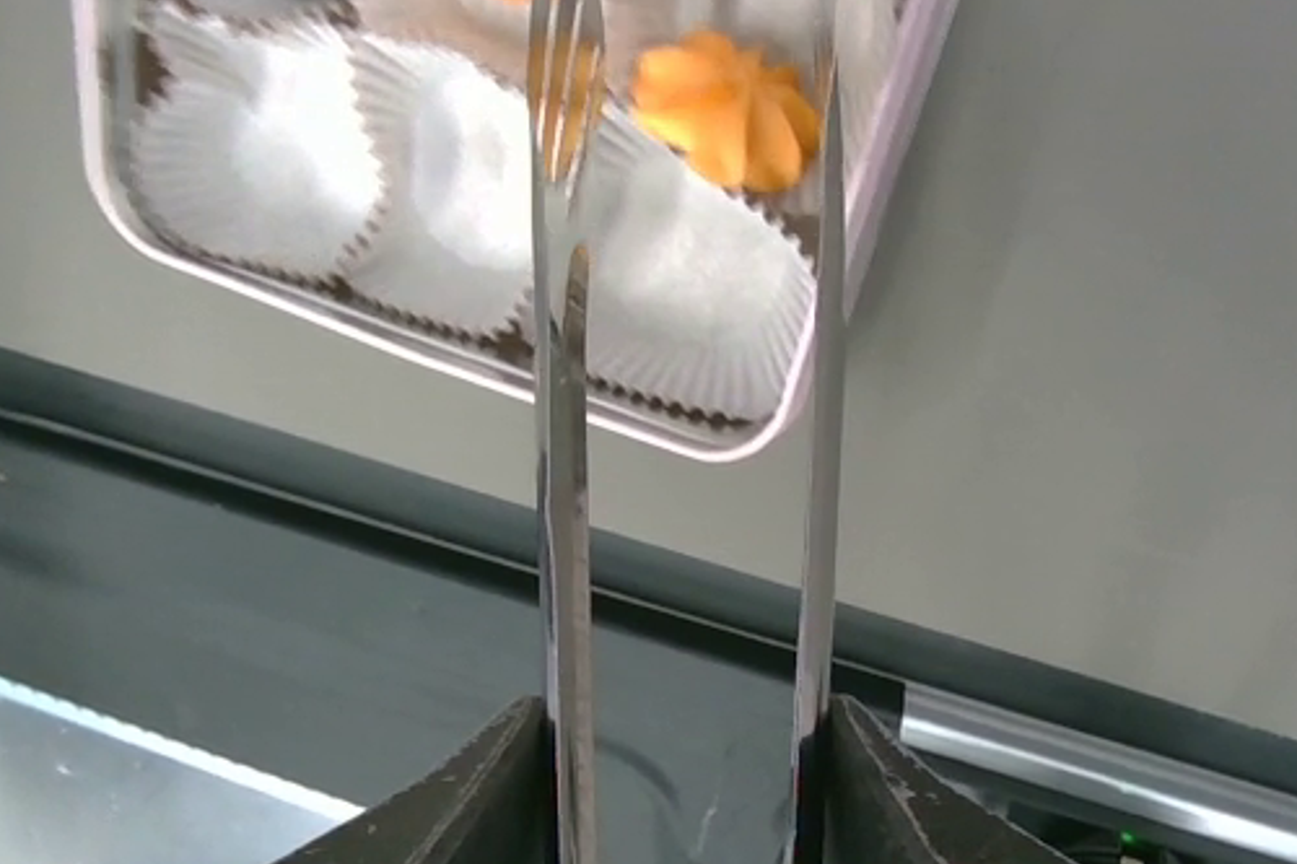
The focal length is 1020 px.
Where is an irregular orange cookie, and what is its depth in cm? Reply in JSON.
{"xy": [737, 112], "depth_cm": 21.5}
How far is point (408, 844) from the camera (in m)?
0.089
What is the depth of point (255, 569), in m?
0.365
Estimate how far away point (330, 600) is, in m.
0.360
